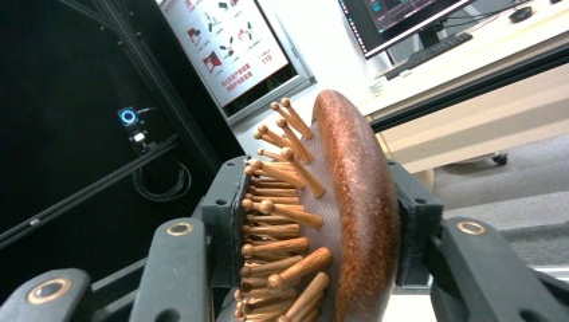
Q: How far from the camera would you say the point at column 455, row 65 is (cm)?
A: 102.4
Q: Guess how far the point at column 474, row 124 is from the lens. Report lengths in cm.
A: 113.0
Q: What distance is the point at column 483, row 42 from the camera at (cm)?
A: 105.0
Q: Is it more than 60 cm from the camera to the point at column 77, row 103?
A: Yes.
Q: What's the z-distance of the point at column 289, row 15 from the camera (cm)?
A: 126.3
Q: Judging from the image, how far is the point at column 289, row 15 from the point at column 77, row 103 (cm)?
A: 96.6
